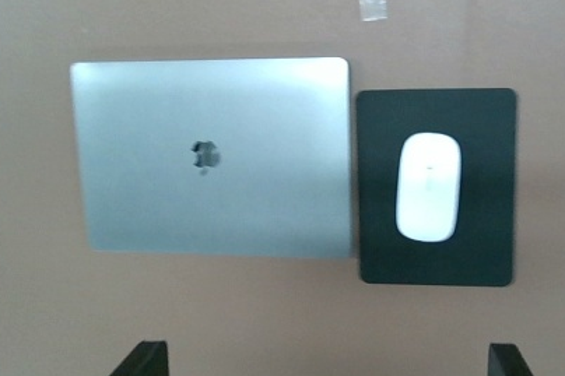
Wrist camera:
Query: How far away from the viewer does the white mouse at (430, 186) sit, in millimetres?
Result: 555 mm
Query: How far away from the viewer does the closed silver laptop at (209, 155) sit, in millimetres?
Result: 571 mm
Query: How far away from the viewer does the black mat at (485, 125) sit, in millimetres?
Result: 541 mm
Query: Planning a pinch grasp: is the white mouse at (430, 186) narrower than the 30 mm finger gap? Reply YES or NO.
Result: NO
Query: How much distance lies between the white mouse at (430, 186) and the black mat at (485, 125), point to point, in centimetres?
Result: 8.4 cm
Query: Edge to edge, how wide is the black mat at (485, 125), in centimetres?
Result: 16.0 cm
